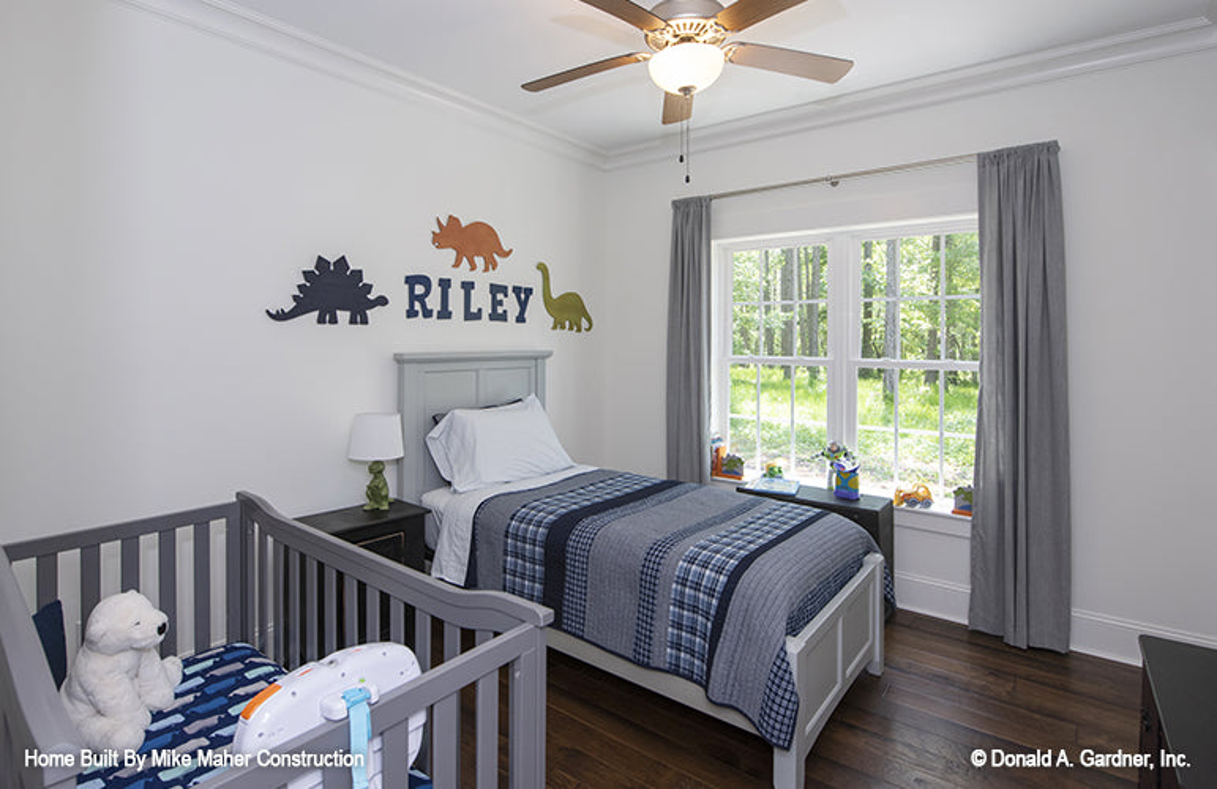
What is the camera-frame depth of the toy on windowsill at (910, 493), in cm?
347.9
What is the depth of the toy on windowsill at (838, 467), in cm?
348.0
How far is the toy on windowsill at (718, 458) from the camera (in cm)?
413.3
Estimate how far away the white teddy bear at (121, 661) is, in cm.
143.8
